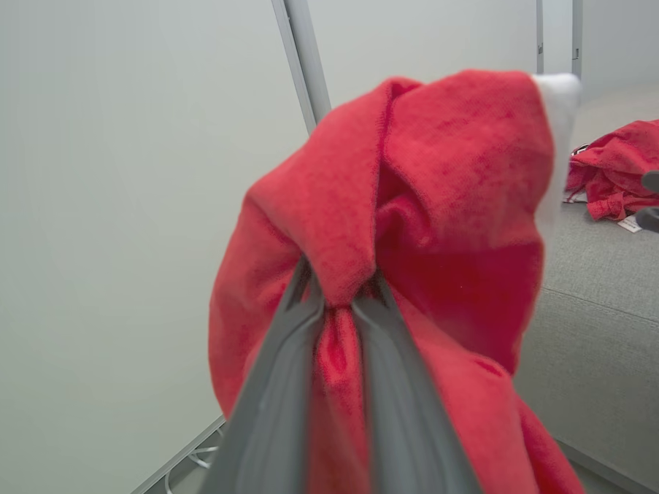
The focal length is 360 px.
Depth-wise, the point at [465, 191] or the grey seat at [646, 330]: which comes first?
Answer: the point at [465, 191]
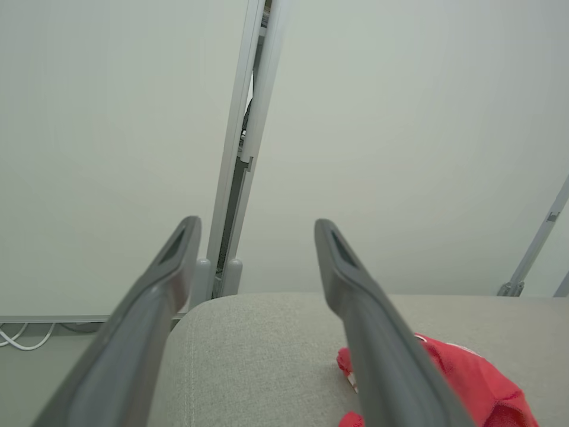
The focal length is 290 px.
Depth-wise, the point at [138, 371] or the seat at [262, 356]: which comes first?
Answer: the point at [138, 371]
